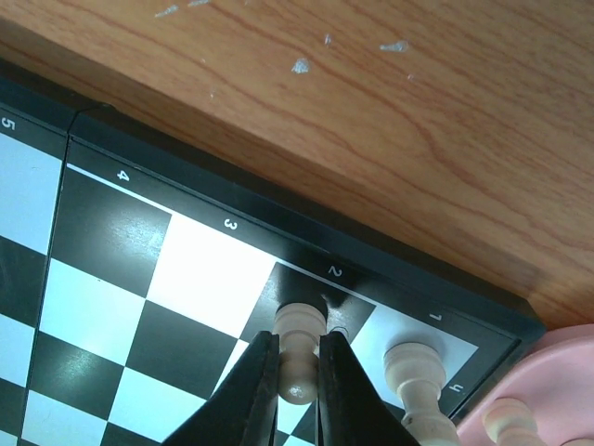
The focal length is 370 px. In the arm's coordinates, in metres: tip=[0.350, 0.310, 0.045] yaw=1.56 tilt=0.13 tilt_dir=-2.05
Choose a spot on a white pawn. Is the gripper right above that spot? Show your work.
White pawn: pixel (300, 324)
Where the gripper would land: (301, 351)
Gap right in the image ≈ -0.001 m
Gap up in the image ≈ 0.004 m
Image right, in the arm's axes = (cos(yaw), sin(yaw)) = (cos(1.56), sin(1.56)) = (0.011, 1.000)
Image up, in the arm's axes = (-sin(yaw), cos(yaw)) = (-1.000, 0.011)
Move = gap right × image right + gap up × image up = -0.001 × (0.011, 1.000) + 0.004 × (-1.000, 0.011) = (-0.004, -0.001) m
Target = tip + move = (0.350, 0.310) + (-0.004, -0.001) = (0.346, 0.309) m
Distance to move = √((-0.004)² + (-0.001)²) = 0.004 m
Lined up (within 0.02 m)? 0.004 < 0.02, so yes
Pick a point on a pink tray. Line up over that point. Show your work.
Pink tray: pixel (551, 380)
Where the gripper would land: (301, 351)
Gap right in the image ≈ 0.083 m
Gap up in the image ≈ -0.029 m
Image right, in the arm's axes = (cos(yaw), sin(yaw)) = (cos(1.56), sin(1.56)) = (0.011, 1.000)
Image up, in the arm's axes = (-sin(yaw), cos(yaw)) = (-1.000, 0.011)
Move = gap right × image right + gap up × image up = 0.083 × (0.011, 1.000) + (-0.029) × (-1.000, 0.011) = (0.030, 0.083) m
Target = tip + move = (0.350, 0.310) + (0.030, 0.083) = (0.380, 0.393) m
Distance to move = √(0.030² + 0.083²) = 0.088 m
Lined up to begin with (within 0.02 m)? 0.088 ≥ 0.02, so no
